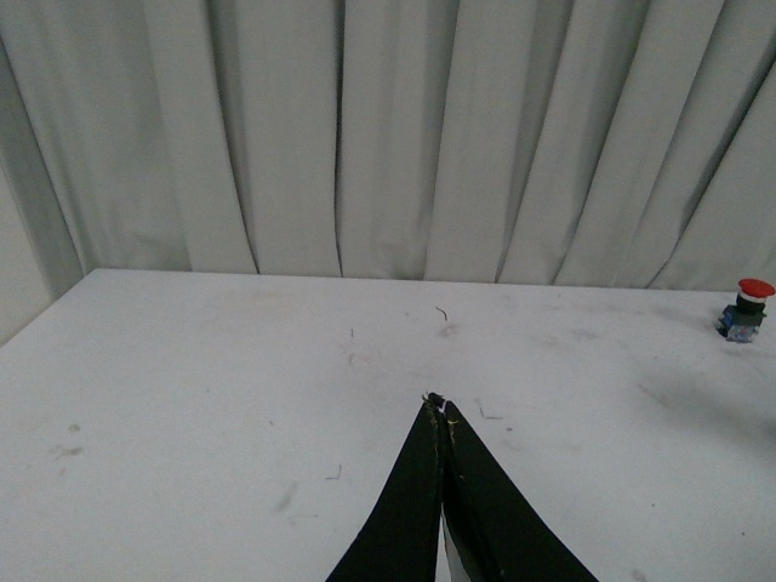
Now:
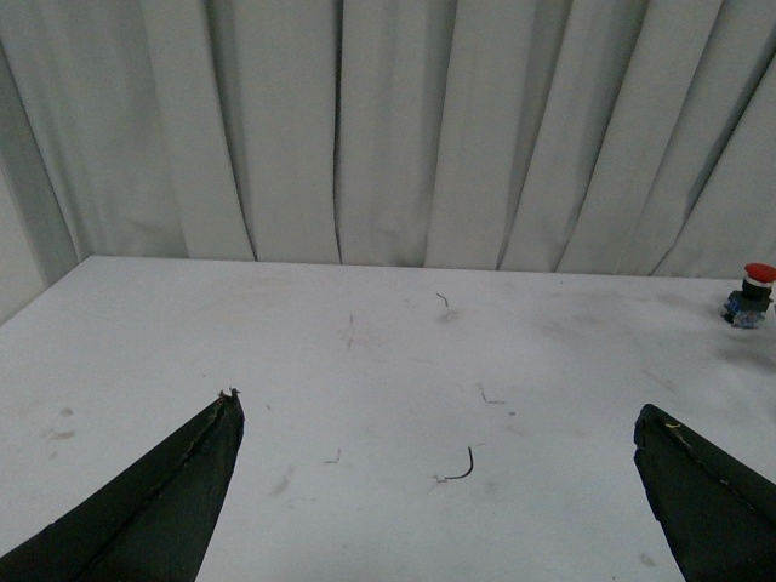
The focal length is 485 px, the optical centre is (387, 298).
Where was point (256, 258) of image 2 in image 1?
[258, 271]
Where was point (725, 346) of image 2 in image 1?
[719, 360]
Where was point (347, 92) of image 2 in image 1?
[348, 112]
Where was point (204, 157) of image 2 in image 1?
[207, 174]
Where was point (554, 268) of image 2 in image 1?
[552, 281]
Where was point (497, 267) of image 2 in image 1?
[496, 280]
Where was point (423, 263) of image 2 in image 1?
[423, 276]
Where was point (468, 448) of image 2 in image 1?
hidden
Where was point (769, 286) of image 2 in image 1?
[762, 301]
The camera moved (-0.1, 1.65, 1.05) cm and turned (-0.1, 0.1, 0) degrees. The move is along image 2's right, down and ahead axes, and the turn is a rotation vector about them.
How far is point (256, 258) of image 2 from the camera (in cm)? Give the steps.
In image 1: (258, 271)
Lens distortion: small
Corrected for the turn = (258, 271) rotated by (0.1, -0.1, 0) degrees = (257, 270)
Parallax in y = 270 - 258 = 12 px
Pixels from centre = 270 - 298 = -28 px
Depth = (focal length * move down - pixels from centre * move ahead) / parallax = (485 * 1.65 - (-28) * 1.05) / 12 = (800.25 - (-29.4)) / 12 = 829.65 / 12 = 69.1 cm
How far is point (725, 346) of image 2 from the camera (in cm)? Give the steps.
In image 1: (719, 360)
Lens distortion: small
Corrected for the turn = (719, 360) rotated by (0.1, -0.1, 0) degrees = (718, 359)
Parallax in y = 359 - 346 = 13 px
Pixels from centre = 359 - 298 = 61 px
Depth = (focal length * move down - pixels from centre * move ahead) / parallax = (485 * 1.65 - 61 * 1.05) / 13 = (800.25 - 64.05) / 13 = 736.2 / 13 = 56.6 cm
